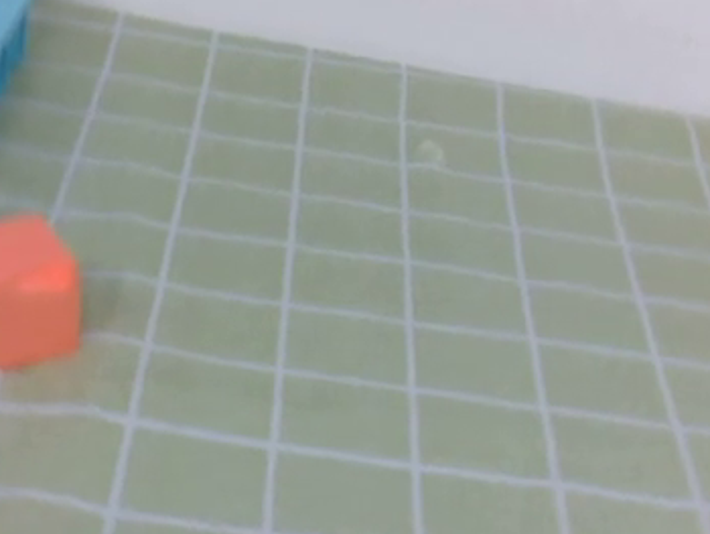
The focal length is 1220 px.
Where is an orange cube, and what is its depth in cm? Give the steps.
Location: (11, 275)
Opposite edges: (1, 220), (26, 366)
Span in pixels = √((26 - 1)² + (366 - 220)²) = 148 px
Real span ≈ 4.9 cm
Depth = focal length × real span / span in pixels = 1220 × 4.9 / 148 = 40.4 cm
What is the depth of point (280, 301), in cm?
45.7
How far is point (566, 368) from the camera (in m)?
0.451
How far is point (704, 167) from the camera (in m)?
0.575
